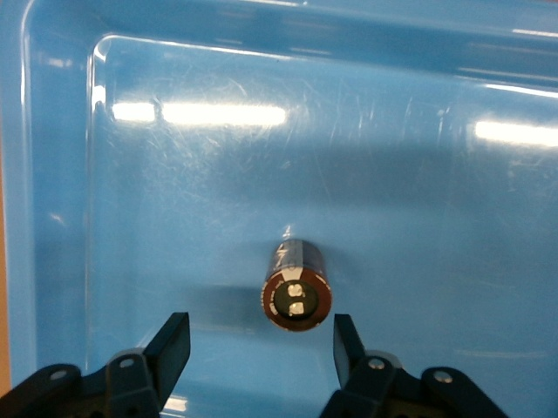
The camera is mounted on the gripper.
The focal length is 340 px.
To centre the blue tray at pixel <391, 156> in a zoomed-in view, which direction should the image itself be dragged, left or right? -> Left.
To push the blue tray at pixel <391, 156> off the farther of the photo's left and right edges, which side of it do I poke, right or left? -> Right.
